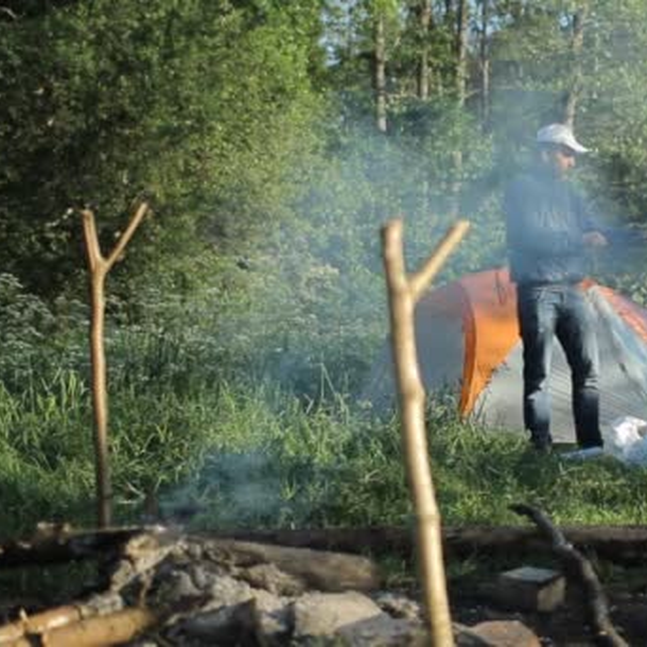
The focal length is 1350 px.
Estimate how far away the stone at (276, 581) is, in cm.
399.2
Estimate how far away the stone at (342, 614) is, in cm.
356.9
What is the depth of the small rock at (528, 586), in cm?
420.7
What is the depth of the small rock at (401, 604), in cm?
377.7
